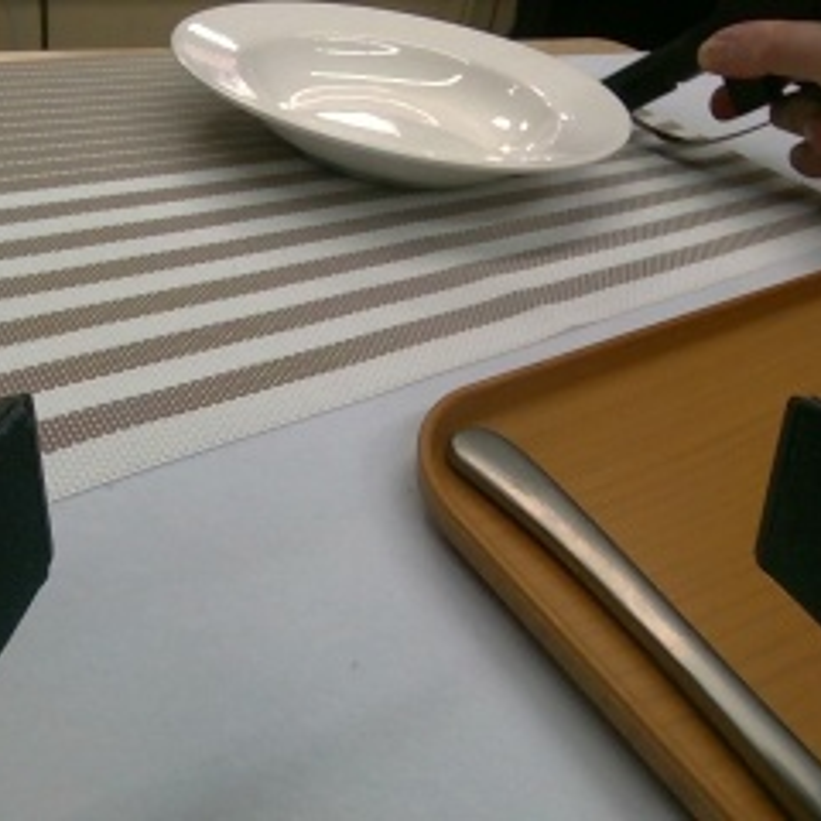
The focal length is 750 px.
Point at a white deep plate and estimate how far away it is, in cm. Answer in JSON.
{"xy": [419, 100], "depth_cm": 39.9}
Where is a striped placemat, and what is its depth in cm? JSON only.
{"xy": [135, 268], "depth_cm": 24.6}
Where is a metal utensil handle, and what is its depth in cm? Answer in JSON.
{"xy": [487, 460], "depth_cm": 18.7}
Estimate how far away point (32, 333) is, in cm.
21.3
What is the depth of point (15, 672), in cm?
13.9
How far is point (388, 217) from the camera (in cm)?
30.5
